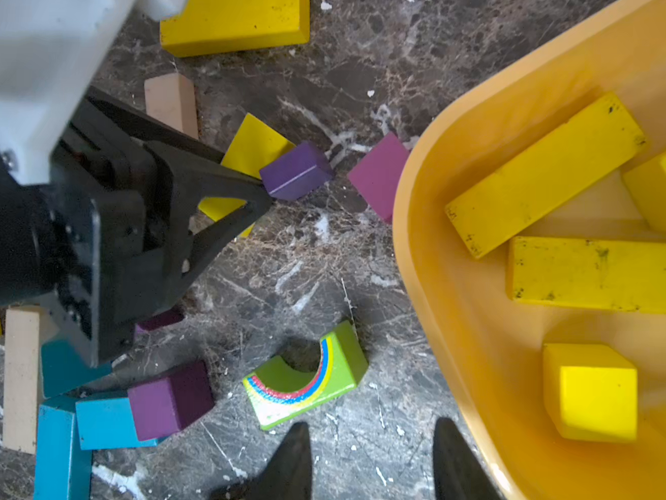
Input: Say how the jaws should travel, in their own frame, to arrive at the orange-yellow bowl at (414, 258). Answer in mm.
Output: right 15 mm; up 26 mm; forward 49 mm
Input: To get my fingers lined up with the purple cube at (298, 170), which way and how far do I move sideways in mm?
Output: left 38 mm
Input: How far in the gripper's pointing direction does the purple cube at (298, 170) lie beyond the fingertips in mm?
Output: 108 mm
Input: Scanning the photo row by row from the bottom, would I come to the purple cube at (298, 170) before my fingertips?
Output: no
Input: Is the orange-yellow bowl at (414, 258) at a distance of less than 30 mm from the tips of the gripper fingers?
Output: no
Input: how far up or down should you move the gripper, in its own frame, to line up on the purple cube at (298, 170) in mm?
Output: up 41 mm
